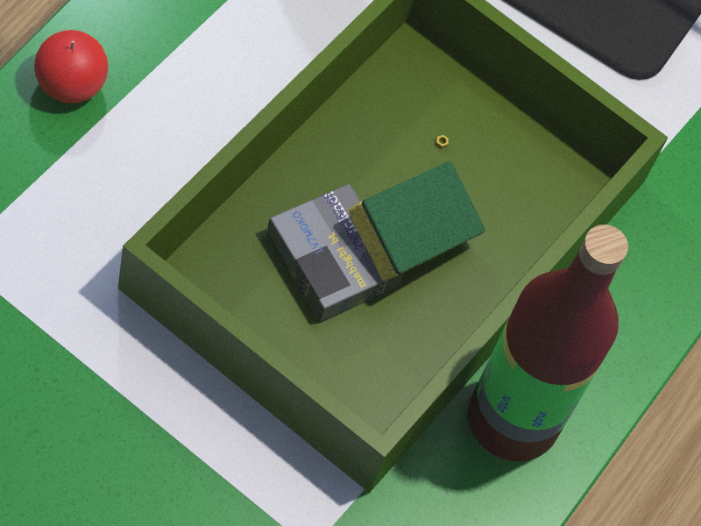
Distance of the bottle at column 548, row 351 relative to the sponge at column 416, row 220?
(a) 0.23 meters
(b) 0.36 meters
(c) 0.91 meters
(d) 0.57 meters

(a) 0.23 meters

From where this photo was taken, how far away is the sponge at column 416, row 220?
(a) 0.53 meters
(b) 0.29 meters
(c) 0.97 meters
(d) 1.78 meters

(d) 1.78 meters

What is the depth value of the box at column 328, row 253?
(a) 5.65 meters
(b) 3.17 meters
(c) 1.78 meters
(d) 10.04 meters

(c) 1.78 meters

depth of the bottle at column 548, row 351
(a) 1.59 meters
(b) 2.42 meters

(a) 1.59 meters

i need the depth for the surface at column 307, row 400
(a) 2.98 meters
(b) 1.68 meters

(b) 1.68 meters

